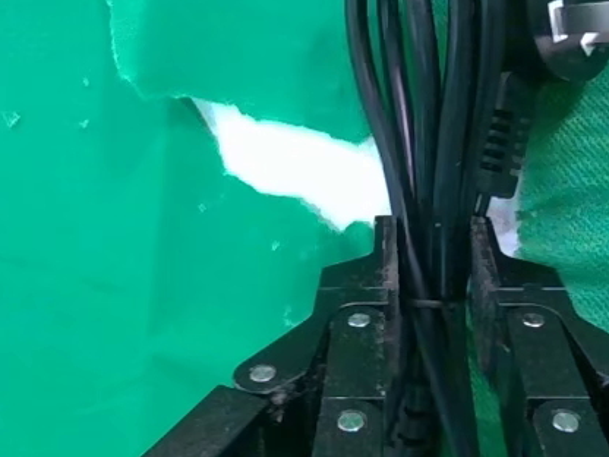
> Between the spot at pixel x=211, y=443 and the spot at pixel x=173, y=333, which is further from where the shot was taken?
the spot at pixel x=173, y=333
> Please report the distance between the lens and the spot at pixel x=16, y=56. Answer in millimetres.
around 243 millimetres
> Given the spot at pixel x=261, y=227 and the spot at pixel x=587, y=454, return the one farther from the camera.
the spot at pixel x=261, y=227
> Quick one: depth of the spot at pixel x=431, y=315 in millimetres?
around 148 millimetres
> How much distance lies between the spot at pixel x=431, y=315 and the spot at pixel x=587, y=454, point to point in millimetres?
around 66 millimetres
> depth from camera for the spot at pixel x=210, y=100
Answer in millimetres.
around 211 millimetres
